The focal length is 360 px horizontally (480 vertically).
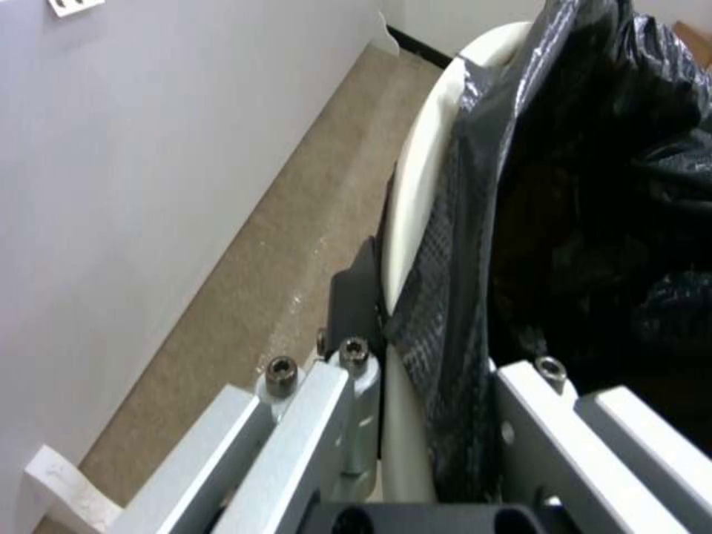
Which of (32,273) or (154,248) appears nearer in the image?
(32,273)

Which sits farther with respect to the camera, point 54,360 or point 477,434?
point 54,360

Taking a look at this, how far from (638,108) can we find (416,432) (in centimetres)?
16.0

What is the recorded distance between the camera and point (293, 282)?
72.2cm

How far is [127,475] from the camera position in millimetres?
457

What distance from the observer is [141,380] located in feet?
1.702

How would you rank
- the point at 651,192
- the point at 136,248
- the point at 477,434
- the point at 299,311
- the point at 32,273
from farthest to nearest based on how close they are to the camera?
the point at 299,311
the point at 136,248
the point at 32,273
the point at 651,192
the point at 477,434

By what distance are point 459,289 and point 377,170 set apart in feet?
3.104

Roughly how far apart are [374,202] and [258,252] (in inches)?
13.49

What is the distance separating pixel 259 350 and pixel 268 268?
13.9 cm

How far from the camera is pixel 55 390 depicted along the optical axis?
363 millimetres

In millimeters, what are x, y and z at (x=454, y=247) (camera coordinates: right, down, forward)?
(28, -3, 103)

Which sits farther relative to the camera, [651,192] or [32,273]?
[32,273]

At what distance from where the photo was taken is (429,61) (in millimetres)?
1597

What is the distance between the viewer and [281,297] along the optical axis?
0.694 m

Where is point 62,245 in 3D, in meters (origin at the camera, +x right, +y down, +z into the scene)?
(-0.263, -0.011, 0.324)

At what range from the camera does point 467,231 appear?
0.101m

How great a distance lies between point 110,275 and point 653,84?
0.470m

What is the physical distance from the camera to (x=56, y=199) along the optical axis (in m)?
0.306

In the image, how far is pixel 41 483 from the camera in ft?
1.161

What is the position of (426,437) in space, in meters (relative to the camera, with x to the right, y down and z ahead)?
(0.019, 0.035, 0.097)

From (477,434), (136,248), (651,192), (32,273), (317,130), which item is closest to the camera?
(477,434)

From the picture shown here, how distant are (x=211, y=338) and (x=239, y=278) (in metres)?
0.109
